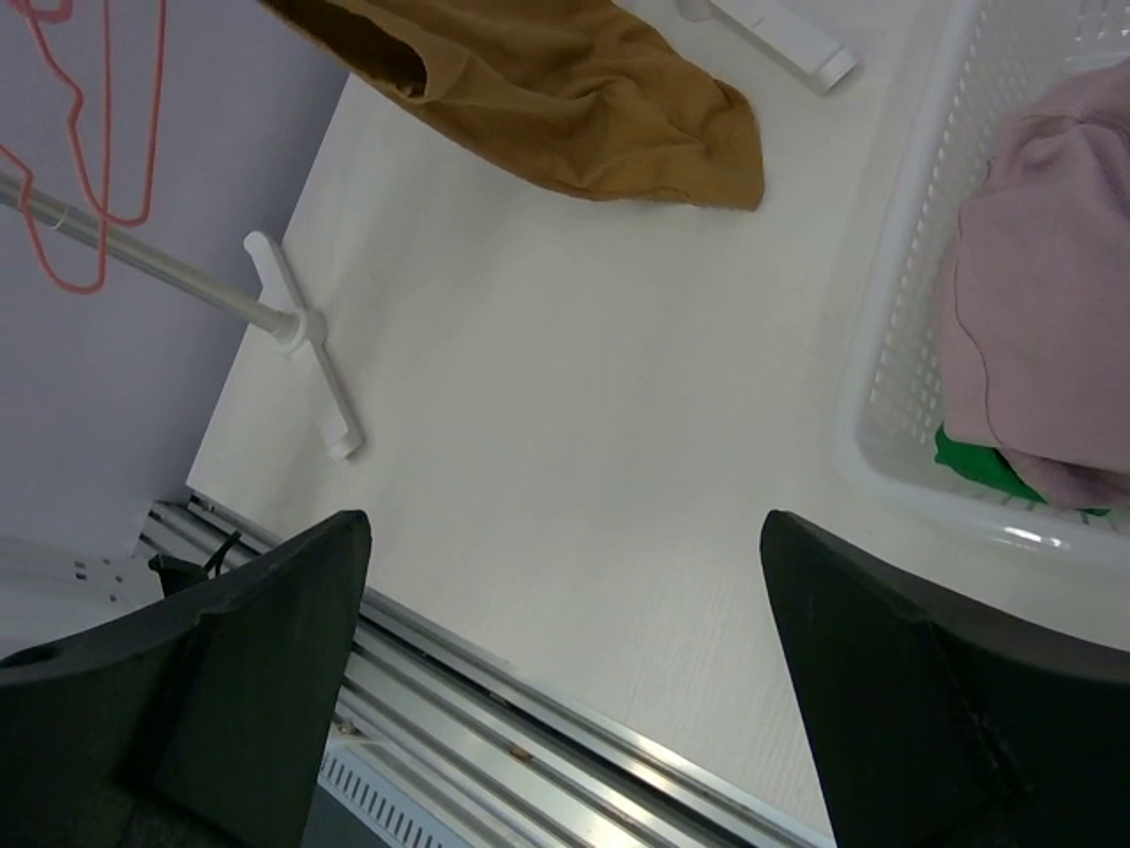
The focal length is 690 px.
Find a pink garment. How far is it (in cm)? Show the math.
Pixel: (1033, 278)
Edges: (1033, 106), (1033, 488)
Apparent size = 488 − 106 = 382 px
Real size ≈ 17.4 cm
Distance = focal length × real size ÷ apparent size = 690 × 17.4 ÷ 382 = 31.4 cm
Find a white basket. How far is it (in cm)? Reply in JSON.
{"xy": [1007, 48], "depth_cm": 38.3}
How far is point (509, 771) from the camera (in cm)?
49.8
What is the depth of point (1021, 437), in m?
0.307
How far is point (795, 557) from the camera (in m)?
0.127
